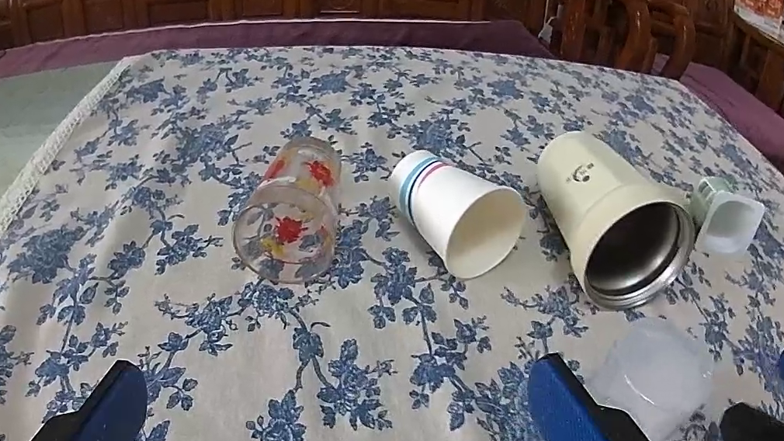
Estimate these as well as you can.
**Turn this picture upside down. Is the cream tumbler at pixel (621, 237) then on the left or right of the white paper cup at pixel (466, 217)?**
left

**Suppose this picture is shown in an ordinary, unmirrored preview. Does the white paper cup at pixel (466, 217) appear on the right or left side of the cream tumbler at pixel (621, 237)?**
left

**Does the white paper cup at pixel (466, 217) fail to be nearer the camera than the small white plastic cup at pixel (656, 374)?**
yes

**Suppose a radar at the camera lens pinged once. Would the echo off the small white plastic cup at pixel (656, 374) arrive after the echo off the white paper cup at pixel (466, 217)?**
no

